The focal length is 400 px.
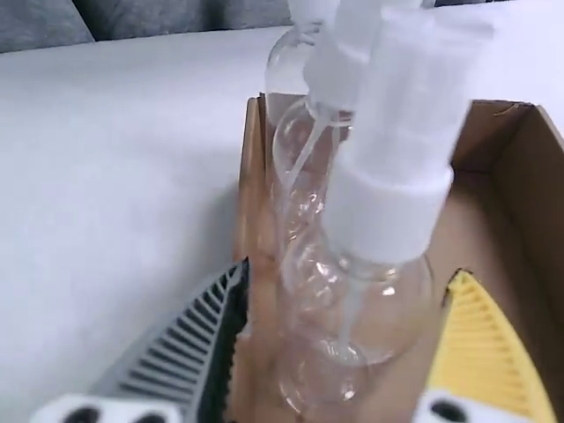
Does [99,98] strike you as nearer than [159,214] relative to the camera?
No

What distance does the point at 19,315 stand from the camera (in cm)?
22.2

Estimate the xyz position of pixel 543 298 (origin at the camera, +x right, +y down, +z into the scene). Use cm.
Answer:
(14.9, 4.8, 22.8)

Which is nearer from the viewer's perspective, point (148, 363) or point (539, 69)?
point (148, 363)

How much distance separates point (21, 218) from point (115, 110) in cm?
12.7

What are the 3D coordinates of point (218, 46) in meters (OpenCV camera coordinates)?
(-0.068, -0.176, 0.419)

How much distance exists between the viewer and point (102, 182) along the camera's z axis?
0.290 m

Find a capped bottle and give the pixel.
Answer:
(352, 317)

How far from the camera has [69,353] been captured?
20.8cm

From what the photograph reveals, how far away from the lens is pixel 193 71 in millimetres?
390

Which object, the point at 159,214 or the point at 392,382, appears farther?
the point at 159,214

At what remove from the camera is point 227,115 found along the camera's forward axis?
34.6 centimetres

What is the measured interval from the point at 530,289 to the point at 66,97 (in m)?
0.391

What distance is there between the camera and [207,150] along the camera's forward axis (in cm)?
31.6

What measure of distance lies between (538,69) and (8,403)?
499mm

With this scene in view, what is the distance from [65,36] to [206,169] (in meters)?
0.246

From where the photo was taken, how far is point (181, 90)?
37.0 cm

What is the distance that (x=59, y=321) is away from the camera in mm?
220
